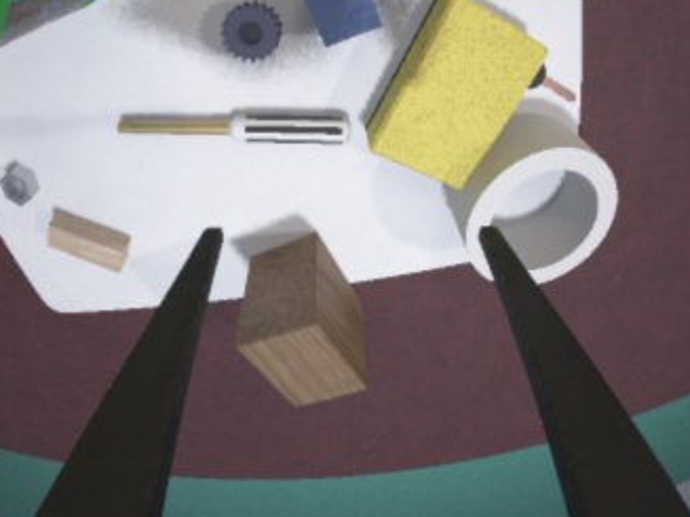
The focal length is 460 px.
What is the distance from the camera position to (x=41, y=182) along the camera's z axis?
280 mm

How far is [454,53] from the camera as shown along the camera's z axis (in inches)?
8.26

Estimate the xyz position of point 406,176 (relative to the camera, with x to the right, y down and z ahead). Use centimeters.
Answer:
(4.0, -5.3, 29.1)

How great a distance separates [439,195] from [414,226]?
1.18 inches

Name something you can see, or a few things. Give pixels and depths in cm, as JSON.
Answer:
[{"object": "gear", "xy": [241, 41], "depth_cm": 21.7}, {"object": "key", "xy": [551, 85], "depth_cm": 25.0}, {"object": "sponge", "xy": [452, 89], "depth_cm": 22.3}, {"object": "screwdriver", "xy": [254, 129], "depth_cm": 24.7}, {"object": "block", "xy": [302, 321], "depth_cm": 25.7}, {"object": "cube", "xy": [340, 5], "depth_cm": 19.2}]

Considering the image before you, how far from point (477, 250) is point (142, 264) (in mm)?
245

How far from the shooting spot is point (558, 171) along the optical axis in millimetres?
295

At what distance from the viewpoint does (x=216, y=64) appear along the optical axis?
23.6 cm

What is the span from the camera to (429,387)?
0.457 meters

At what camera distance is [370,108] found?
10.20 inches

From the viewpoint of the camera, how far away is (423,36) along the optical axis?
0.216 meters

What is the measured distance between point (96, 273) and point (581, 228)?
1.201 ft

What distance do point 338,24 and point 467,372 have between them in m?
0.358

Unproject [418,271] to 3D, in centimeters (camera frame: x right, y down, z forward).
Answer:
(5.6, 1.0, 34.6)

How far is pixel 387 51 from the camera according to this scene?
23.6 centimetres
